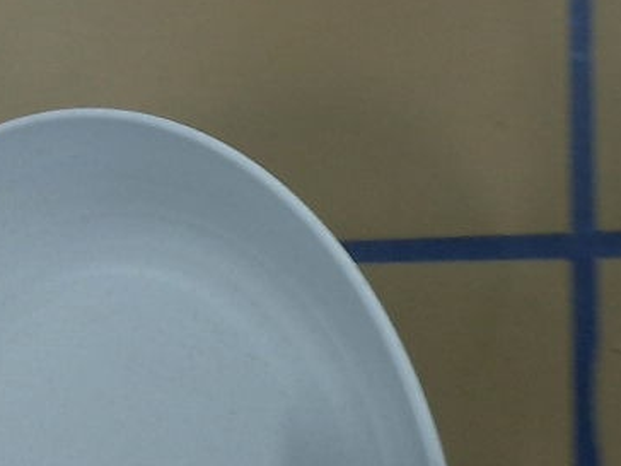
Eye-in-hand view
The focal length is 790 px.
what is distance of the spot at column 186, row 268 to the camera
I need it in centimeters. 21.9 cm
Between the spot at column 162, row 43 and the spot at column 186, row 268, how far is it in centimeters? 25.4 cm
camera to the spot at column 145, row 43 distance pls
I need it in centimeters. 44.8 cm
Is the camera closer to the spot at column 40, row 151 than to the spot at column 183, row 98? yes
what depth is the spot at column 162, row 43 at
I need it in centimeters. 44.1 cm
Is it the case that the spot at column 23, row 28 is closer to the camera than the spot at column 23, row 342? no
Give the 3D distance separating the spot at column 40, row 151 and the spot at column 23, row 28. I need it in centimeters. 33.9 cm
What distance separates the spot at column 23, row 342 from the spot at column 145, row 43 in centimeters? 25.5 cm
